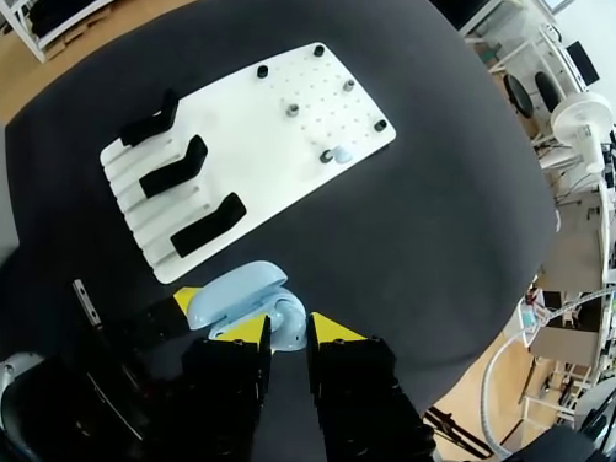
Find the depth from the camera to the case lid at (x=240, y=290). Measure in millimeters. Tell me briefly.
106mm or so.
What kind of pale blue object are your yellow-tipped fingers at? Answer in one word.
Case
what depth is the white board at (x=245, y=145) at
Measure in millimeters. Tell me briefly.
237mm.
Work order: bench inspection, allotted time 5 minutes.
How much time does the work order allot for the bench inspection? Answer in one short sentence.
The work order allots 5 minutes.
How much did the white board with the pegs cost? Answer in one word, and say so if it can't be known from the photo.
Unknown
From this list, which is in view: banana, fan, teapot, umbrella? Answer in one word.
Fan
